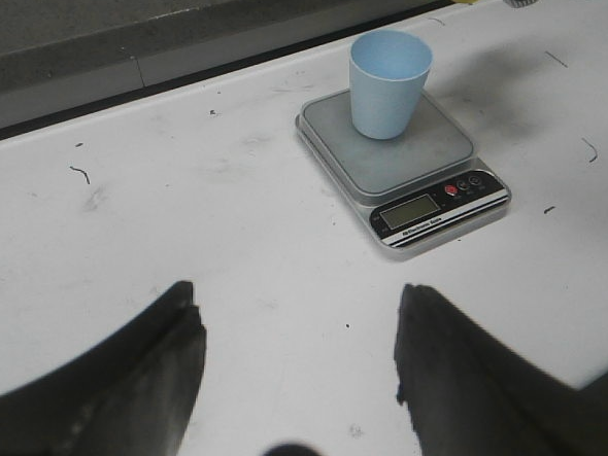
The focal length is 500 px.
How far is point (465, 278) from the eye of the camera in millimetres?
448

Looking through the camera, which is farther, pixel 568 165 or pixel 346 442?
pixel 568 165

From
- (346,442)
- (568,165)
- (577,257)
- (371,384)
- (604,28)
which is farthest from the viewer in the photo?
(604,28)

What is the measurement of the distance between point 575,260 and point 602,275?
0.024 m

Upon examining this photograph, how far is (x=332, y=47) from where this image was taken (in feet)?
2.150

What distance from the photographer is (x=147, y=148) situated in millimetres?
539

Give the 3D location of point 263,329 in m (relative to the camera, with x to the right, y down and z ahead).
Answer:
(-0.033, 0.083, 0.418)

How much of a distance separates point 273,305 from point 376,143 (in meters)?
0.189

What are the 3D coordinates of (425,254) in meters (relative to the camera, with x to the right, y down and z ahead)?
(0.110, 0.024, 0.462)

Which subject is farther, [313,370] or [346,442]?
[313,370]

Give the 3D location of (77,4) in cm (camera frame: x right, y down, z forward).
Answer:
(-24.1, -23.8, 53.2)

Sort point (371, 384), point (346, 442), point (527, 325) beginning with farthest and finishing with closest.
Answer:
point (527, 325), point (371, 384), point (346, 442)

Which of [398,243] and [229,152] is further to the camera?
[229,152]

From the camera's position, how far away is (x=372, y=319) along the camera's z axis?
42.4cm

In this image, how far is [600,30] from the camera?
2.247 feet

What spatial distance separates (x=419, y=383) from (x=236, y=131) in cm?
48.5

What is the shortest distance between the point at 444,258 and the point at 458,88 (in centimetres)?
25.4

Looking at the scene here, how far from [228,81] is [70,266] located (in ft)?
0.943

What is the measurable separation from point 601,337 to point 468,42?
0.417 m

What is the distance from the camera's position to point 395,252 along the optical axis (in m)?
0.443

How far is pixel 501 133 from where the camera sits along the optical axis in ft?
1.839

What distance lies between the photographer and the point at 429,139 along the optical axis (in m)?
0.500

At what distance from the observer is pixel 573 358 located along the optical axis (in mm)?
405
